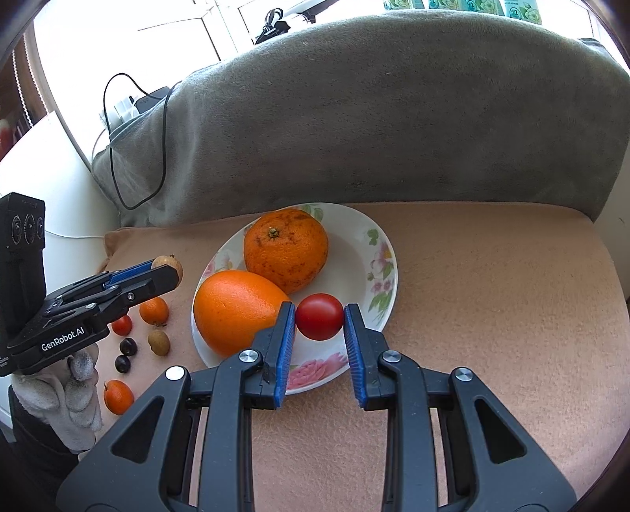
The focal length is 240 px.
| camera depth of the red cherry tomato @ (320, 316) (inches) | 4.5 |
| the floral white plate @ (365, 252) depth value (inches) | 7.6 |
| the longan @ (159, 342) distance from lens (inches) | 7.8 |
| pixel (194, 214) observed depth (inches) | 11.7 |
